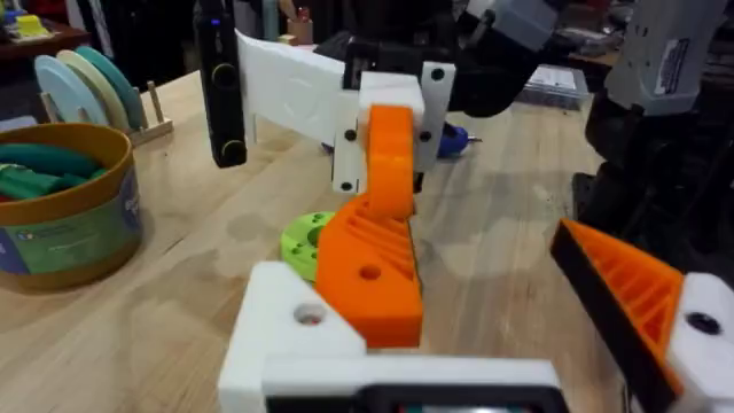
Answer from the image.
the spot at pixel (616,265) camera range = 19.1 cm
distance from the spot at pixel (654,311) to the spot at pixel (551,146) = 53.0 cm
sensor-to-spot at pixel (641,110) distance = 36.7 cm
viewer distance to the spot at pixel (625,330) = 17.2 cm
the green holed disc located at (304,240) camera depth = 40.3 cm
